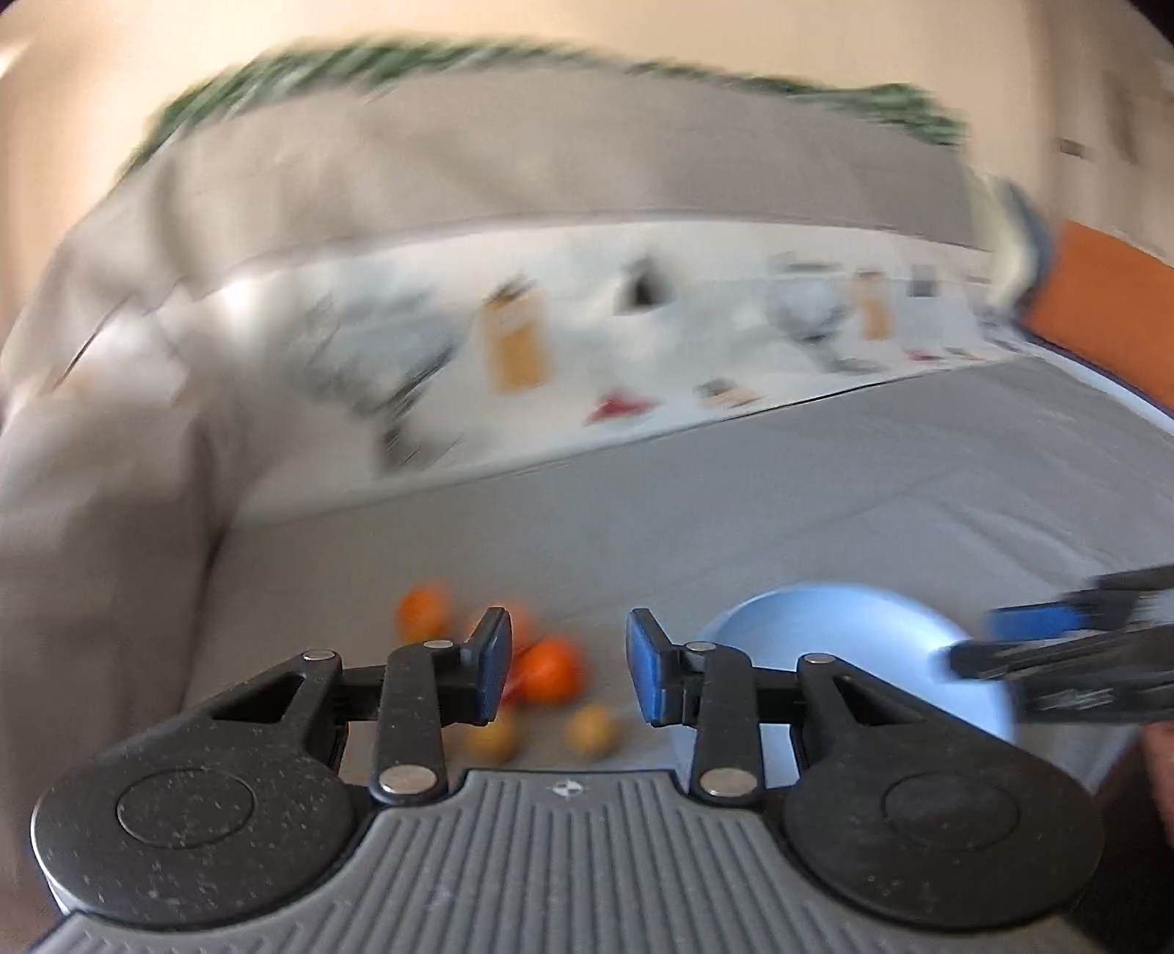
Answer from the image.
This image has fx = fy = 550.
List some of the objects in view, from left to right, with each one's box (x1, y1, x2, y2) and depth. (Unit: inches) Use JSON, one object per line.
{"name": "green garland", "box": [126, 40, 966, 172], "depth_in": 19.4}
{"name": "orange fruit", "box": [395, 583, 452, 643], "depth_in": 12.9}
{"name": "orange fruit", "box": [465, 601, 537, 658], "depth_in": 12.9}
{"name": "orange fruit", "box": [511, 637, 587, 704], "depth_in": 11.3}
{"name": "orange fruit", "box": [564, 704, 621, 760], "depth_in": 10.3}
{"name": "blue plate", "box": [667, 584, 1014, 787], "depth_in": 12.0}

